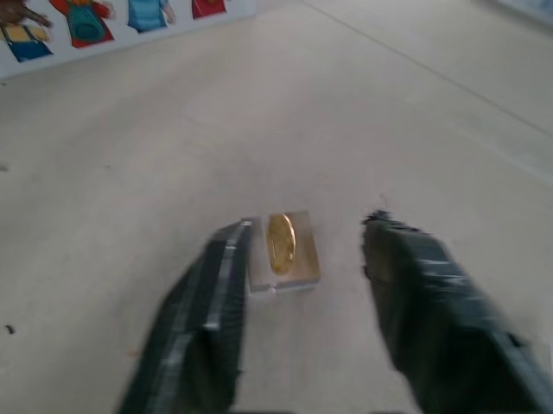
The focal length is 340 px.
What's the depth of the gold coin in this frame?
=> I'd say 15.5cm.
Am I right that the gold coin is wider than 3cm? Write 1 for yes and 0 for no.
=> 0
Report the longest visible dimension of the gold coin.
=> About 2.7cm.
